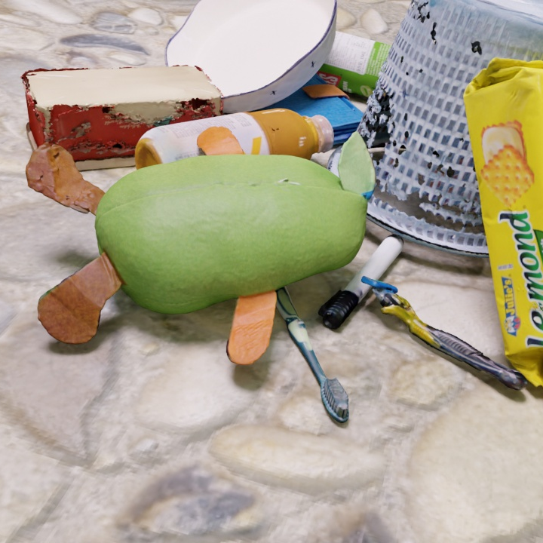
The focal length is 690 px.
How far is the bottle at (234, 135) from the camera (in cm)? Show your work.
Edge pixels: (135, 146), (334, 134)
True span across the line of sight: about 18.2 cm
Span in the image = sqrt((334 - 135)^2 + (146 - 134)^2) = 199 px
Depth = focal length * true span / span in the image = 690 * 18.2 / 199 = 63.1 cm
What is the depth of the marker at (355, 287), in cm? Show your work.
Edge pixels: (402, 240), (323, 325)
True span across the line of sight: about 9.3 cm
Span in the image = sqrt((402 - 323)^2 + (325 - 240)^2) = 116 px
Depth = focal length * true span / span in the image = 690 * 9.3 / 116 = 55.3 cm
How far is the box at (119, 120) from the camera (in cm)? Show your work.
Edge pixels: (27, 113), (223, 108)
True span across the line of sight: about 18.2 cm
Span in the image = sqrt((223 - 27)^2 + (113 - 108)^2) = 196 px
Depth = focal length * true span / span in the image = 690 * 18.2 / 196 = 64.1 cm
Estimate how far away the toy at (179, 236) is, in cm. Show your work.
Edge pixels: (26, 179), (373, 170)
True span across the line of sight: about 25.0 cm
Span in the image = sqrt((373 - 26)^2 + (179 - 170)^2) = 347 px
Depth = focal length * true span / span in the image = 690 * 25.0 / 347 = 49.7 cm
